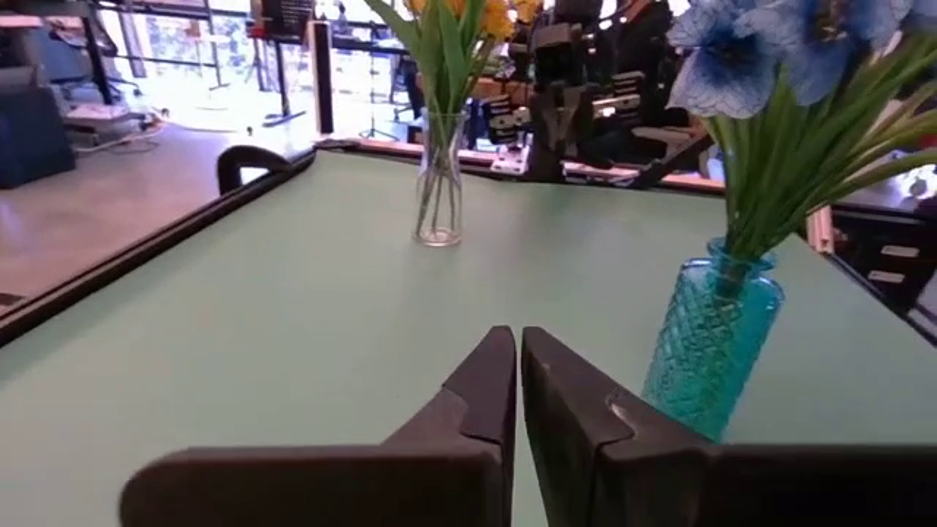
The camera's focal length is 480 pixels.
Lining up with the flower located at (x=723, y=85) — what's the left/right and up/down move for the gripper, in centimetres? Answer in a sentence.
Answer:
8.8 cm right and 6.0 cm up should do it.
Does the end effector need a leftward or rightward shift to align with the blue vase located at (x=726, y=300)? Tell me briefly.
Answer:
From what I can see, right.
How far past the fingertips, in the pointing direction, is the flower located at (x=723, y=85), in centimetres? Tell me briefly.
Answer:
Roughly 10.3 cm.
how far do I still have to push forward to be even with the blue vase
In centimetres, please. Tell me briefly.
Answer:
Approx. 12.7 cm.
